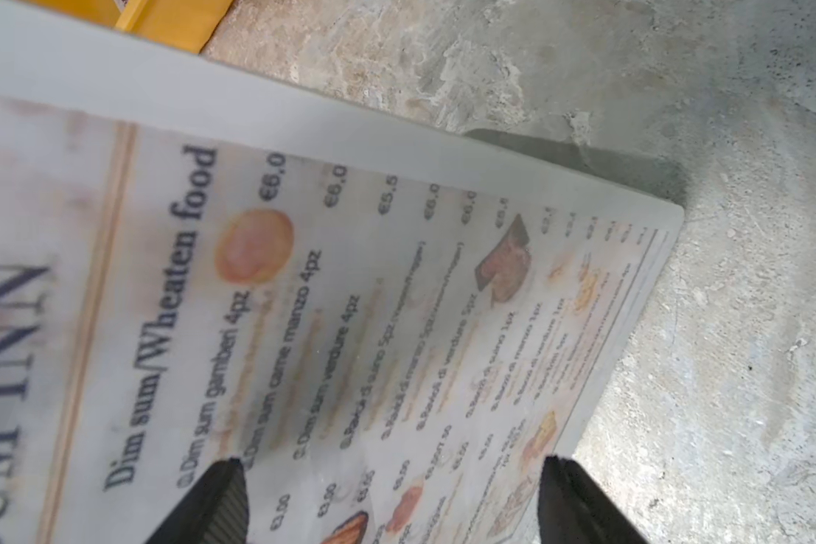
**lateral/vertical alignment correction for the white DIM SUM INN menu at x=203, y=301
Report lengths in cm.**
Left 3.2 cm; up 3.5 cm.

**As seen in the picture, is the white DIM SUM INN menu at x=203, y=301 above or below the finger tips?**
Above.

